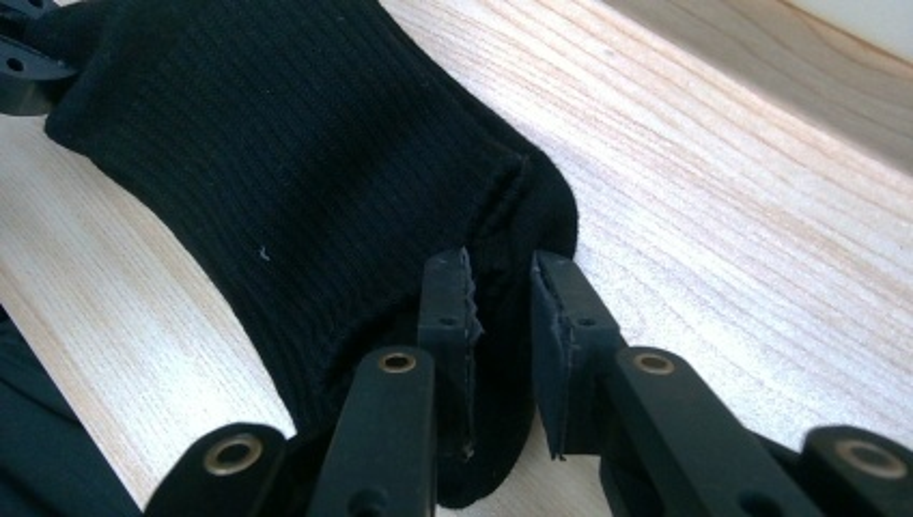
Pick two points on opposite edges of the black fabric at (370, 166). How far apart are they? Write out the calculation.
Physical size ~ 7.8 cm
Endpoints: (223, 292), (461, 90)
Size in pixels = sqrt((461 - 223)**2 + (292 - 90)**2) = 312 px
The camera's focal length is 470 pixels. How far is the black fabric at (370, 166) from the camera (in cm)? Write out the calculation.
Distance = focal length * physical size / size in pixels = 470 * 7.8 / 312 = 11.8 cm
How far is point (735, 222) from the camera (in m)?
0.118
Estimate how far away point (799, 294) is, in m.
0.111
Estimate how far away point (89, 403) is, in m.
0.148
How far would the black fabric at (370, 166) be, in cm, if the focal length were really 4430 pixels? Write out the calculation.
Distance = focal length * physical size / size in pixels = 4430 * 7.8 / 312 = 110.8 cm
